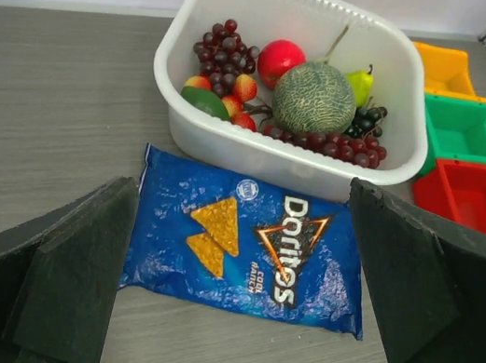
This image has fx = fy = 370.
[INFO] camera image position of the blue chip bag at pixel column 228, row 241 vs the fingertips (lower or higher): Lower
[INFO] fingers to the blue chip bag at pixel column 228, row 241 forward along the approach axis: 11 cm
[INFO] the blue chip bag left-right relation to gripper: Left
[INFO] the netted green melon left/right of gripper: Right
